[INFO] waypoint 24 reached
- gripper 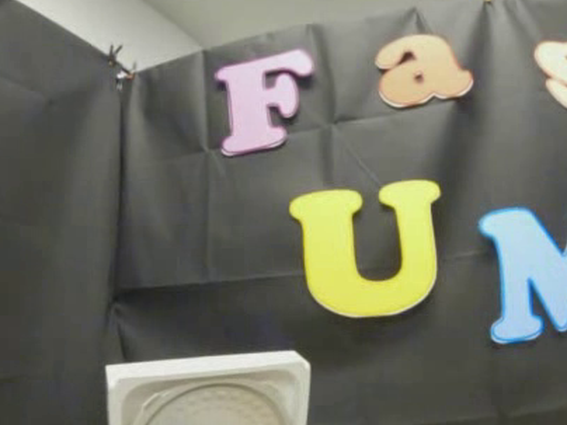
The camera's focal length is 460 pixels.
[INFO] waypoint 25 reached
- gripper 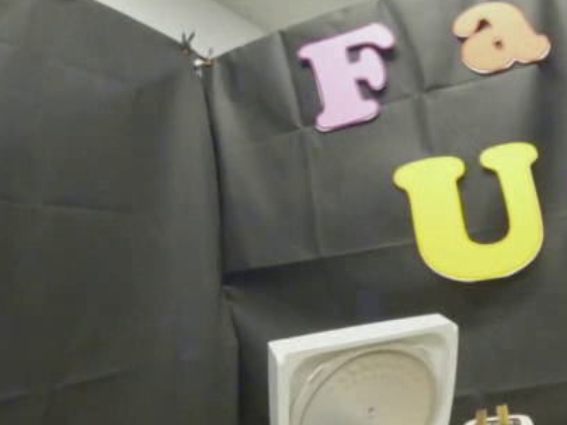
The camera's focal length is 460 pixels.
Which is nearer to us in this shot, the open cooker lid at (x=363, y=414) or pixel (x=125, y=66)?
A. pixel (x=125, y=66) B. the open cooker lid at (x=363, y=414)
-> B
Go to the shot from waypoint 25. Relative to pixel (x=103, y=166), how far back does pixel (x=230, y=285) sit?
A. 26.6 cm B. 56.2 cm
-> A
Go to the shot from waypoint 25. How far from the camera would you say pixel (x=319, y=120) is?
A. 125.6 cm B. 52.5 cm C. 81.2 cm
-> A
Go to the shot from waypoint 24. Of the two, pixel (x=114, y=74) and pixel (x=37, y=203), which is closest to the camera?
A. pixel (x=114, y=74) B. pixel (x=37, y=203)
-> B
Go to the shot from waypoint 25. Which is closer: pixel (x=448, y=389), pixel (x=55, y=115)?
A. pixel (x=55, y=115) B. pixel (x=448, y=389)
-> B
